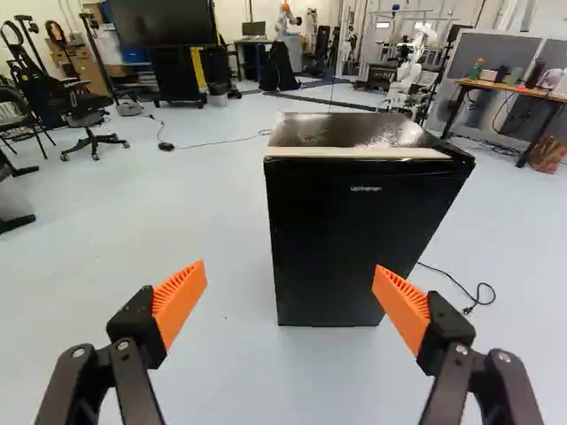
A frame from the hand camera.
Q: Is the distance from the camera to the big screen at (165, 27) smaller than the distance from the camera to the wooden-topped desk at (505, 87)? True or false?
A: false
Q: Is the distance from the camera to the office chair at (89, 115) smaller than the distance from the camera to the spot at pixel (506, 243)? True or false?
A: false
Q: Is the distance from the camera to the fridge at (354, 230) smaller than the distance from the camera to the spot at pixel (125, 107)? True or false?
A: true
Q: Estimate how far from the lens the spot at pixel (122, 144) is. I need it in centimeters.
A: 257.4
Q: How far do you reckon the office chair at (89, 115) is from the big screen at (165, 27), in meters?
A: 1.854
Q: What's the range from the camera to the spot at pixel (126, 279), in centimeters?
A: 110.9
